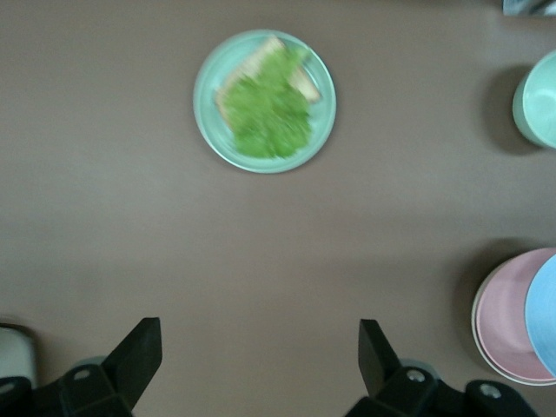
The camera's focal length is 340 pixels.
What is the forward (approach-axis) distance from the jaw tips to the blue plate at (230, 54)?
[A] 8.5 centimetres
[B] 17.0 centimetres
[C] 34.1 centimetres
[C] 34.1 centimetres
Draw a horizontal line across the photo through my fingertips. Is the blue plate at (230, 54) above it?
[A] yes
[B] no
[A] yes
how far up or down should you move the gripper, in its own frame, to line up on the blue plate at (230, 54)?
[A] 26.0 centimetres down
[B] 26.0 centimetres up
[B] 26.0 centimetres up
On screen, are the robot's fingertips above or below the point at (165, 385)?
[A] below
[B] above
[B] above
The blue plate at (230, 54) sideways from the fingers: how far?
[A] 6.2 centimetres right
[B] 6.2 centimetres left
[B] 6.2 centimetres left
